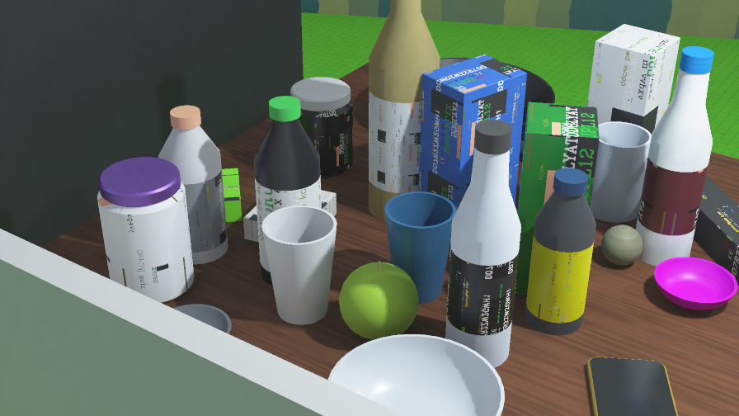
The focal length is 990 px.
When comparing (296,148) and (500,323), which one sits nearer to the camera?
(500,323)

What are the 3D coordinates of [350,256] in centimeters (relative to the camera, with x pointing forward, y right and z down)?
(106.3, -2.0, 5.2)

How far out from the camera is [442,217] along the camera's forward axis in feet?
3.239

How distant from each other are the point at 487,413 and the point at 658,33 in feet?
1.785

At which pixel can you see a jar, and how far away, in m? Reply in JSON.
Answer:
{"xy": [146, 227], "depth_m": 0.933}

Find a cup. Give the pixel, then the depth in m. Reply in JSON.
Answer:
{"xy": [300, 261], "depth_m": 0.911}

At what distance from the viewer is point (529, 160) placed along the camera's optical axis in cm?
92.4

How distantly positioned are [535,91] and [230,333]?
62.1 cm

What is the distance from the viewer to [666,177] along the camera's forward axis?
997mm

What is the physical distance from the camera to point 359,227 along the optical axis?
3.654 feet

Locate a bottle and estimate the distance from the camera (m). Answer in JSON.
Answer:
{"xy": [677, 164], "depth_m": 0.986}

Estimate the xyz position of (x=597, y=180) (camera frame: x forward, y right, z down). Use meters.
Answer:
(1.111, 0.257, -0.031)

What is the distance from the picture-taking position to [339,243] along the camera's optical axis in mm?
1086

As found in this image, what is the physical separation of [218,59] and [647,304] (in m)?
0.748

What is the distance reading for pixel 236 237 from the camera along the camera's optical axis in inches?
43.10

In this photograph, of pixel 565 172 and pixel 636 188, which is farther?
pixel 636 188

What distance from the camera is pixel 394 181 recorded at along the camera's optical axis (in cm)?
109.3

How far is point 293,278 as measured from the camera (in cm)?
92.5

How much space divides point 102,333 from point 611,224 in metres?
0.743

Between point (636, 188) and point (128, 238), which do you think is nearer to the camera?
point (128, 238)
